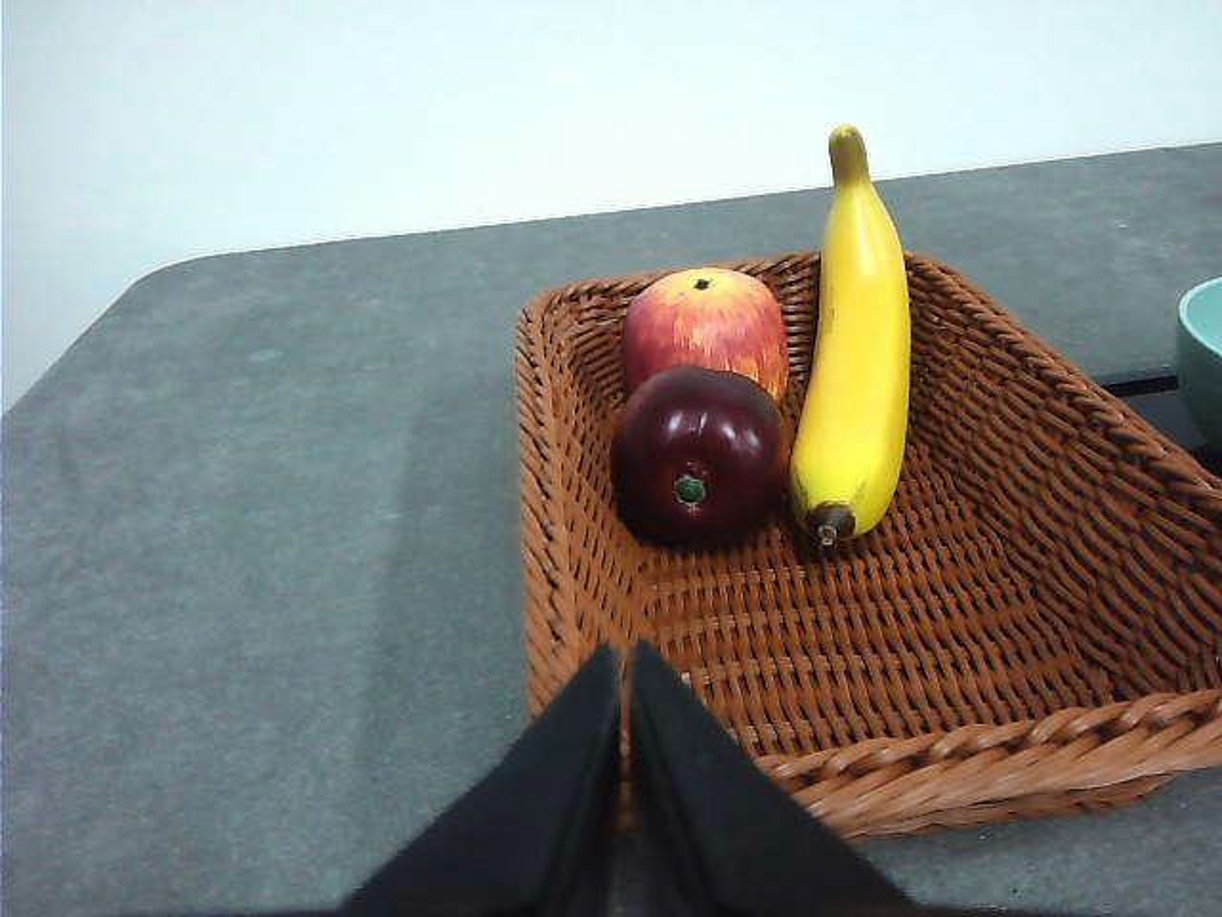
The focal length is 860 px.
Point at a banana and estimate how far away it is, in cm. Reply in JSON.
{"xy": [846, 457], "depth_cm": 29.2}
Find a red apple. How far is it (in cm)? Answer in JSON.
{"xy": [701, 316], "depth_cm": 33.7}
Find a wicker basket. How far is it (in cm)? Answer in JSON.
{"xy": [1003, 654], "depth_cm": 26.5}
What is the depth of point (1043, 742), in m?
0.180
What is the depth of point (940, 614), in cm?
28.1
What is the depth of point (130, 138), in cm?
62.5
